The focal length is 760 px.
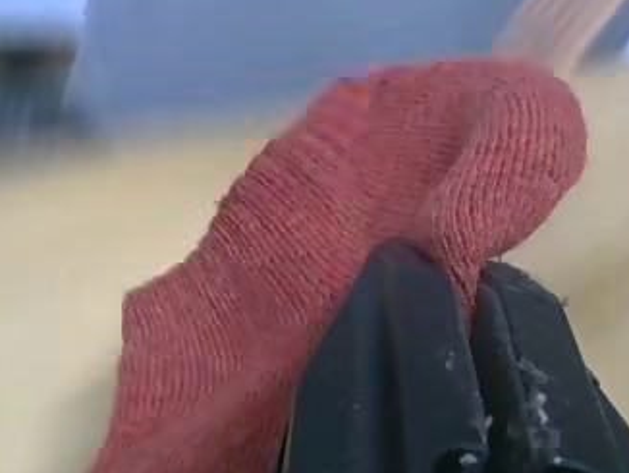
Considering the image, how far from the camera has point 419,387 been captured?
65mm

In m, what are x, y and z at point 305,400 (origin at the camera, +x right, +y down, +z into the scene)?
(-0.001, 0.015, 0.069)

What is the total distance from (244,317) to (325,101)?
1.52 inches

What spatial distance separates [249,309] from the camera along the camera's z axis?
11.9 cm

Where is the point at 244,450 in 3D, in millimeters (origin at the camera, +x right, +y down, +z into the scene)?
(-8, 24, 86)

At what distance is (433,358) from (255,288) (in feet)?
0.180

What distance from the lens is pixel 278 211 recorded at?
0.397 ft

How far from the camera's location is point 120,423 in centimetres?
12.8

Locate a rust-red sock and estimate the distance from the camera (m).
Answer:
(330, 271), 0.111 m

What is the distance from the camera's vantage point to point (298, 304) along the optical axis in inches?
4.41

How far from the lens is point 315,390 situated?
0.070 meters

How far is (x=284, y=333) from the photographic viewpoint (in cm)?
11.0

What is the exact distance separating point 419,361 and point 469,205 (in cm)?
2.8

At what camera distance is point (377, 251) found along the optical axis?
0.271ft

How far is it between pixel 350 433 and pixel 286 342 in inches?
1.69
